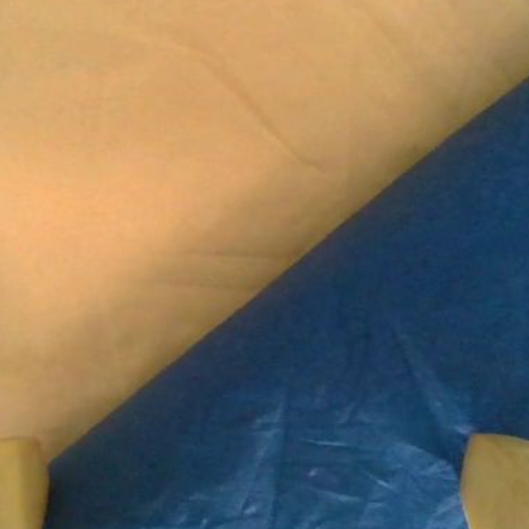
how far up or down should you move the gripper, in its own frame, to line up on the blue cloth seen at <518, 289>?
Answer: The TCP, moving up or down in the tool frame to center on the blue cloth seen at <518, 289>, needs to go 2.8 centimetres up.
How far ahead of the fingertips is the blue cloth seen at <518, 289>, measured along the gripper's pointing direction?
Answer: The blue cloth seen at <518, 289> is 1.1 centimetres ahead.
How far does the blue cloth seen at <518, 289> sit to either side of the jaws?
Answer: Maybe 4.3 centimetres to the right.
